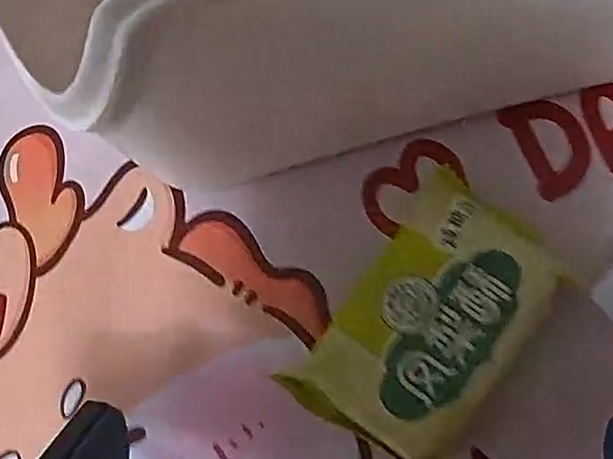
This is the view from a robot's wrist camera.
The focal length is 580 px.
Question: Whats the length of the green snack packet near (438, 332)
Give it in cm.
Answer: I make the green snack packet near (438, 332) about 6.2 centimetres.

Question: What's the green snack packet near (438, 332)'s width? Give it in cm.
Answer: 3.9 centimetres or so.

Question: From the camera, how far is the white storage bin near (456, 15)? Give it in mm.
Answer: Around 103 millimetres.

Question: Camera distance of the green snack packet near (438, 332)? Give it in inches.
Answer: Its depth is about 4.9 inches.

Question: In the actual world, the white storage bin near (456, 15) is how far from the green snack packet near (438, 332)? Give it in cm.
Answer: Just about 6.6 centimetres.

